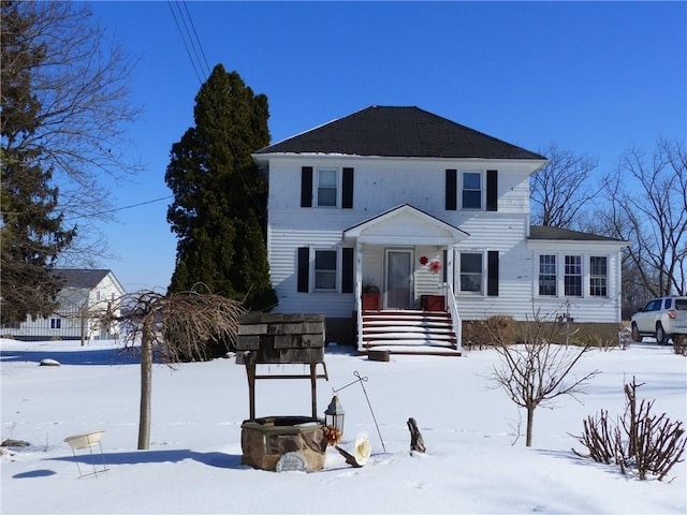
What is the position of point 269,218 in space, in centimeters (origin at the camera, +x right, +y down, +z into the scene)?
(-260, -139, 2272)

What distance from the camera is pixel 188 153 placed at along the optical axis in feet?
75.2

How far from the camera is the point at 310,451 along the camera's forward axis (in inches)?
266

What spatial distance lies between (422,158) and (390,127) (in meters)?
3.19

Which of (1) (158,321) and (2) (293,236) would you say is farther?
(2) (293,236)

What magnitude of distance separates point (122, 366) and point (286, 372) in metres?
7.06

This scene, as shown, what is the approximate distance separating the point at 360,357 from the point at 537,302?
25.0ft

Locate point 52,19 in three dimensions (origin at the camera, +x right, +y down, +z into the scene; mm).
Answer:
(-7193, -5868, 15828)

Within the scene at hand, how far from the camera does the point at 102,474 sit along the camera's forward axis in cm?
665

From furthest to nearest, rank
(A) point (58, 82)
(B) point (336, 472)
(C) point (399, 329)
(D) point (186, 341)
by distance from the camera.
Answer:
(C) point (399, 329), (A) point (58, 82), (D) point (186, 341), (B) point (336, 472)

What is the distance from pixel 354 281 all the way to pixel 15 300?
10.4 m

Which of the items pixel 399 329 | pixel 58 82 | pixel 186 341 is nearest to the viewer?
pixel 186 341

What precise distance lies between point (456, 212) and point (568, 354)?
6741mm

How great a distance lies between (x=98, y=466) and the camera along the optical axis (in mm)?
7043

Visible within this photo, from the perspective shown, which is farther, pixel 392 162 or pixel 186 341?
pixel 392 162

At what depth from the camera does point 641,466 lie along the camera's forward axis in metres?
6.57

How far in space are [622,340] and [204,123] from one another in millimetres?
16356

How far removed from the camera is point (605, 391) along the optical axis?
514 inches

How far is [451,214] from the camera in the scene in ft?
75.4

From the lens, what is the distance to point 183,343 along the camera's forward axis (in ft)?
26.7

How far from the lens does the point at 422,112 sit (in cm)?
2652

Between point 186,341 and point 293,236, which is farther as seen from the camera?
point 293,236

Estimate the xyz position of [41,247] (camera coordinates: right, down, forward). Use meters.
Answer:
(-8.44, -0.28, 17.92)
